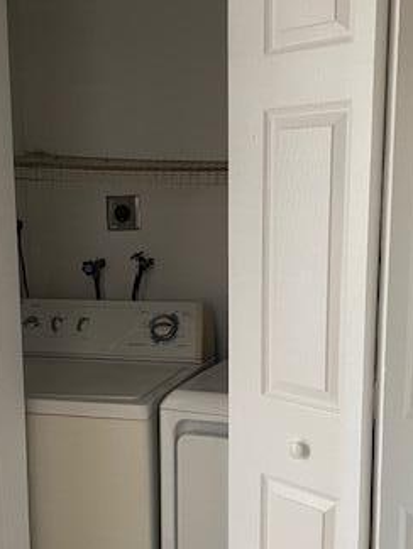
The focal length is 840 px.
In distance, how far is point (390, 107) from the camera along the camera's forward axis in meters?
1.63

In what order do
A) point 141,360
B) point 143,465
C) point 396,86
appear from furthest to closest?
point 141,360 → point 143,465 → point 396,86

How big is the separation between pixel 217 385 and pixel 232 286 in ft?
1.58

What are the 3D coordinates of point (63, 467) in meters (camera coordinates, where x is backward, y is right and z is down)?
(-2.21, -0.39, 0.52)

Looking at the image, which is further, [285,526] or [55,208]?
[55,208]

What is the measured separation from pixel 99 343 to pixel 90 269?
1.03ft

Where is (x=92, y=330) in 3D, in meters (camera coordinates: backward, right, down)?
(-2.79, -0.38, 0.19)

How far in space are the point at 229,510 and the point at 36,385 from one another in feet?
2.30

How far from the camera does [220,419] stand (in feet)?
6.80

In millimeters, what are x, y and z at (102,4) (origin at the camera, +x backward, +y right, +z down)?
(-2939, -352, -908)

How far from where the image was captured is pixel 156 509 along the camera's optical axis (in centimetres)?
218

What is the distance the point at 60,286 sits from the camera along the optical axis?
3031mm

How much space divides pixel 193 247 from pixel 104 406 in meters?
0.88

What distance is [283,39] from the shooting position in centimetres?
177

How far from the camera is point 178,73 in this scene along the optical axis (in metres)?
2.89

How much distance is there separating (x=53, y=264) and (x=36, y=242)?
102 mm

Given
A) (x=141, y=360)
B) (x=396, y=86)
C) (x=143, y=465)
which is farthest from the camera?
(x=141, y=360)

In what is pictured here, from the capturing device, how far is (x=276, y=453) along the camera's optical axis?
72.9 inches

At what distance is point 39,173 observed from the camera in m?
3.03

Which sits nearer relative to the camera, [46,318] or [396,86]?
[396,86]

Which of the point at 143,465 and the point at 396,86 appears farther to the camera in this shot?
the point at 143,465

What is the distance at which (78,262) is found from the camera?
3006 millimetres

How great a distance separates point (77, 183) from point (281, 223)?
1.36 metres
